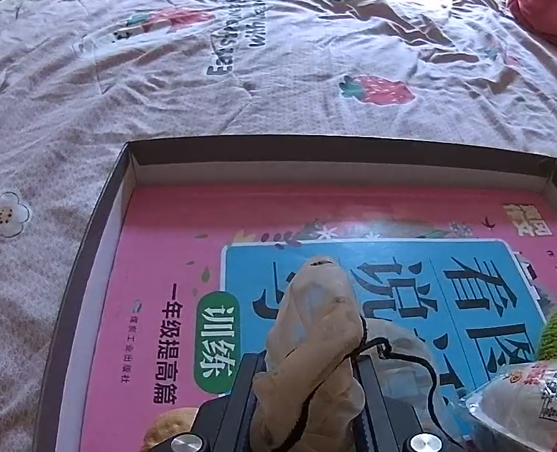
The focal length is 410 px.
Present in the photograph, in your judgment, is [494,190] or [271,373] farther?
[494,190]

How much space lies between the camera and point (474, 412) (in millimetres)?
119

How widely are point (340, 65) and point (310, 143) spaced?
0.181 metres

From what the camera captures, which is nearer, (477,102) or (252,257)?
(252,257)

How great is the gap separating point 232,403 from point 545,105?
0.483 metres

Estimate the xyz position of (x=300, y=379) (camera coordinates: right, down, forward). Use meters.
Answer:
(0.005, 0.034, 0.087)

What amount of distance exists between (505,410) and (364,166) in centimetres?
17.2

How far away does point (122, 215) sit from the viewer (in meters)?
0.218

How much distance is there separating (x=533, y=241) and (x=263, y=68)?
0.896ft

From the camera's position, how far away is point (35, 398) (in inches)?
5.53

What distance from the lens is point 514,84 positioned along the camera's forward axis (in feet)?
1.364

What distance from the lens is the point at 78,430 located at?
13.2 cm

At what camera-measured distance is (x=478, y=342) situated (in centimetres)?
17.1

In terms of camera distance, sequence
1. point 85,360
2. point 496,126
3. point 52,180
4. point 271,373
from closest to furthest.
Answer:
1. point 271,373
2. point 85,360
3. point 52,180
4. point 496,126

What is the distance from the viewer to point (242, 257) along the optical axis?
20.6 cm

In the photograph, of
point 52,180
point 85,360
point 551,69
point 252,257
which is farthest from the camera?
point 551,69

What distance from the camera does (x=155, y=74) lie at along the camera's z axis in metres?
0.341

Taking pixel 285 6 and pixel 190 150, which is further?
pixel 285 6

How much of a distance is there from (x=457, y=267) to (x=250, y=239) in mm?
114

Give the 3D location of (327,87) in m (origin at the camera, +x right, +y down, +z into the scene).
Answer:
(0.042, -0.123, 0.347)

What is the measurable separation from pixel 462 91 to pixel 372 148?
0.710 ft

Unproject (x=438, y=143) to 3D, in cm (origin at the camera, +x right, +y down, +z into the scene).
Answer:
(10.3, -5.5, 24.8)

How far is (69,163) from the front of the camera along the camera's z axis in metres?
0.247
